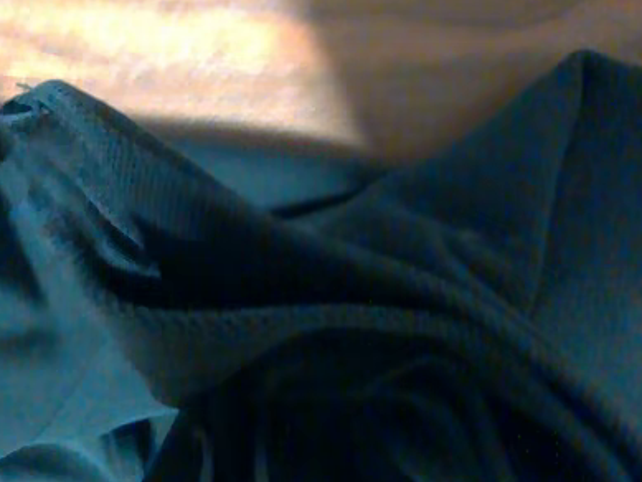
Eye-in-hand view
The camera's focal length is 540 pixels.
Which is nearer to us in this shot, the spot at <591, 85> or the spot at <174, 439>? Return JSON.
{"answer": "spot at <174, 439>"}
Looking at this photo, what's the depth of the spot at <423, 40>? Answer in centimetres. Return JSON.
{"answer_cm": 16.7}
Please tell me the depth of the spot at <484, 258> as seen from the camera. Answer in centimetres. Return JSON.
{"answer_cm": 14.7}
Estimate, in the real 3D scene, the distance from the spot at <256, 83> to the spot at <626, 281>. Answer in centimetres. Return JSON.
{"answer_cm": 12.5}
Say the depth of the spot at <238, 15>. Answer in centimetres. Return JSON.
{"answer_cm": 16.8}
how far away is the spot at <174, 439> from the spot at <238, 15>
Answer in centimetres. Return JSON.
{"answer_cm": 13.9}
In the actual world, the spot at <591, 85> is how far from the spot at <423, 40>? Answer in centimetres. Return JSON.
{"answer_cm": 4.8}
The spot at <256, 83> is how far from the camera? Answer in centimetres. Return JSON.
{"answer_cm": 17.2}
